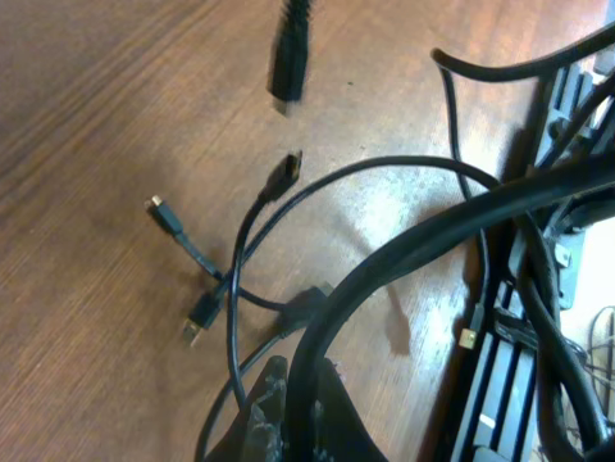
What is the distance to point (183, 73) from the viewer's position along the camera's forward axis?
1.082 ft

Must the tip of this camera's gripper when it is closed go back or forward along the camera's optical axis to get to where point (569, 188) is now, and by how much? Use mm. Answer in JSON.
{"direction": "back", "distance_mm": 18}

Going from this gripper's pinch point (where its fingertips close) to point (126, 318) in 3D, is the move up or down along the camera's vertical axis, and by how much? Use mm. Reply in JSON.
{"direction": "down", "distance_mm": 21}

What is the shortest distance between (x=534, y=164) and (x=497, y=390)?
0.694ft

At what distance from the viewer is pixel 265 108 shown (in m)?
0.344

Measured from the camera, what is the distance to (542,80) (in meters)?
0.476

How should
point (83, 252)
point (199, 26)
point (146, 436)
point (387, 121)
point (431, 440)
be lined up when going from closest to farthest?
point (146, 436)
point (83, 252)
point (431, 440)
point (199, 26)
point (387, 121)

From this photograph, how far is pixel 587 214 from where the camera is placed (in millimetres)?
341

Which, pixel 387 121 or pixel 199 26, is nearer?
pixel 199 26

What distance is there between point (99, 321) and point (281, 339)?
11.6cm

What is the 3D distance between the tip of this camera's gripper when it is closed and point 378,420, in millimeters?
225

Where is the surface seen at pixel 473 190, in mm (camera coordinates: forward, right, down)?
(387, 155, -38)

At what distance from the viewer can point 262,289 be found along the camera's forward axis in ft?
0.965

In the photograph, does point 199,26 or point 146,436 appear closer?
point 146,436

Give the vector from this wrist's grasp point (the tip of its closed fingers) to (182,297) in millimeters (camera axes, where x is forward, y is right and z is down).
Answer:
(181, -82, 10)

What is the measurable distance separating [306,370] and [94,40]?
0.331 meters

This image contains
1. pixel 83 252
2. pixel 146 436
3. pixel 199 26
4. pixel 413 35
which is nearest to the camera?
pixel 146 436

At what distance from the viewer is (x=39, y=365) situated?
0.238 m

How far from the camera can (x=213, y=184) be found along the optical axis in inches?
12.12

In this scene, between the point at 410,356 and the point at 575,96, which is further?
the point at 575,96

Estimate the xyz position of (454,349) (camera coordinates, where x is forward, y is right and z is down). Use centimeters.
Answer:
(32.8, 11.6, 9.4)

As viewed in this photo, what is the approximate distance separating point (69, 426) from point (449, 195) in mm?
332

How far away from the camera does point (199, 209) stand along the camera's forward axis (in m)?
0.298

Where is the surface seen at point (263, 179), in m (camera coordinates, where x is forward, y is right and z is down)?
(0.322, -0.034, -0.040)

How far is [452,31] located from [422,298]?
0.304 m

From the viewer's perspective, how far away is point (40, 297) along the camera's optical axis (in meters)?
0.249

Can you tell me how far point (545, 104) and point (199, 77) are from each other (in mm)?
360
